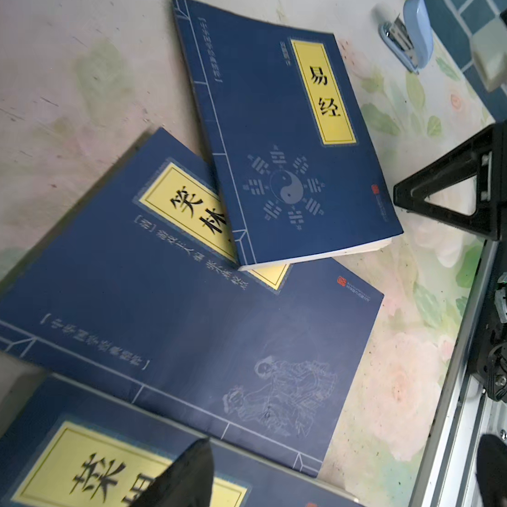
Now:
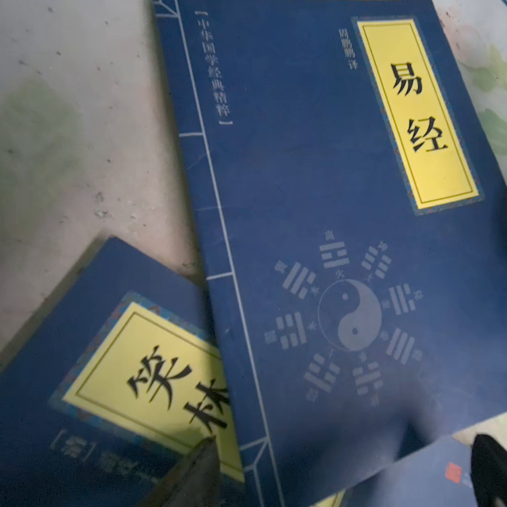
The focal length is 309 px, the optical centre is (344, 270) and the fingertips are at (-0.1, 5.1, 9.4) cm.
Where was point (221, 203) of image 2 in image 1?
[218, 120]
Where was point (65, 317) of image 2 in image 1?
[136, 163]
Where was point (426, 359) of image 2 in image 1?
[326, 215]
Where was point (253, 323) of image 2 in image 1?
[237, 179]
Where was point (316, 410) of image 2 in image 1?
[269, 224]
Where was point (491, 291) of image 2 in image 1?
[360, 189]
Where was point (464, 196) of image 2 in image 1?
[348, 142]
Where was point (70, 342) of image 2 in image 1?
[140, 174]
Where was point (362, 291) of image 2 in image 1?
[293, 177]
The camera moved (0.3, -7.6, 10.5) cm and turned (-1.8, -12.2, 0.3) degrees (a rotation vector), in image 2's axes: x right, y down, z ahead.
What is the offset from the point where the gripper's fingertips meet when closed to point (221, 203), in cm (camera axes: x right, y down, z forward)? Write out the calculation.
In image 1: (218, 120)
Lens distortion: small, but non-square pixels can throw off triangulation
Depth ≈ 10.6 cm
Right of the camera = (x − centre x) × depth ÷ focal length = (221 − 344) × 10.6 ÷ 309 = -4.2 cm
Down from the camera = (y − centre y) × depth ÷ focal length = (203 − 270) × 10.6 ÷ 309 = -2.3 cm
From the fingertips = (right, down, depth) − fingertips = (-4.2, -2.3, 10.6) − (-0.1, 5.1, 9.4) = (-4.1, -7.4, 1.2) cm
Would the fingertips close on that exact spot? no
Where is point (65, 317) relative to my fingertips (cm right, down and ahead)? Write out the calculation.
In image 1: (136, 163)
Lens distortion: small
Without the rotation = (136, 163) rotated by (1.8, 12.2, -0.3) degrees = (219, 165)
Parallax in x = 219 − 65 = 154 px
Pixels from centre = 219 − 344 = -125 px
Depth = (focal length × move right − pixels from centre × move ahead) ÷ parallax = (309 × 0.3 − (-125) × 10.5) ÷ 154 = (92.7 − (-1312.5)) ÷ 154 = 1405.2 ÷ 154 = 9.1 cm
Right of the camera ≈ -8.2 cm
Down from the camera ≈ 1.2 cm
From the fingertips = (right, down, depth) − fingertips = (-8.2, 1.2, 9.1) − (-0.1, 5.1, 9.4) = (-8.1, -3.9, -0.3) cm
Would the fingertips close on that exact spot? no
